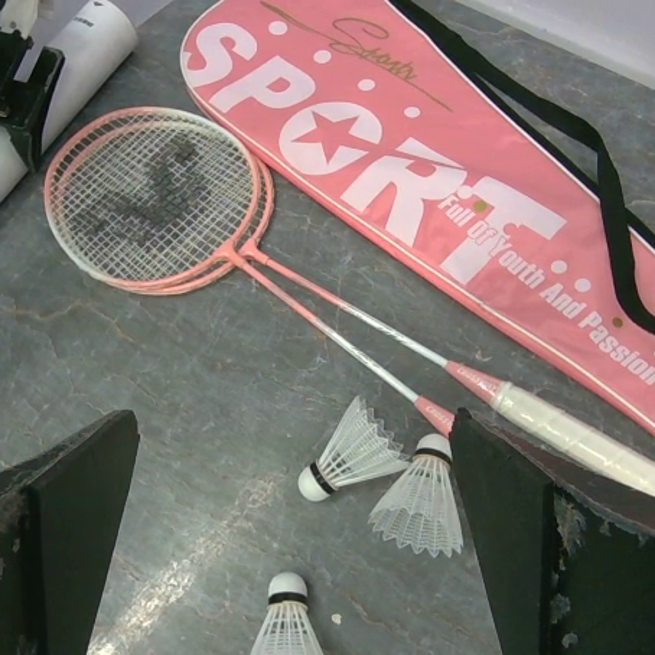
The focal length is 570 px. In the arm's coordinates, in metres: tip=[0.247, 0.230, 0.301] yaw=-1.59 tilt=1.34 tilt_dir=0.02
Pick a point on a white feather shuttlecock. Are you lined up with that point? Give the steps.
White feather shuttlecock: at (362, 453)
Spot straight below the gripper: (355, 559)
Gap right in the picture: about 0.011 m
Gap up in the picture: about 0.063 m
Picture right, in the arm's axes = (cos(yaw), sin(yaw)) = (cos(-1.59), sin(-1.59)) = (-0.019, -1.000)
Picture up, in the arm's axes = (-sin(yaw), cos(yaw)) = (1.000, -0.019)
Move = gap right * picture right + gap up * picture up = 0.011 * (-0.019, -1.000) + 0.063 * (1.000, -0.019) = (0.063, -0.012) m
Goal = tip + move = (0.247, 0.230) + (0.063, -0.012) = (0.310, 0.218) m
Length of the move = sqrt(0.063^2 + (-0.012)^2) = 0.064 m
Lined up (within 0.02 m)? 0.064 >= 0.02, so no
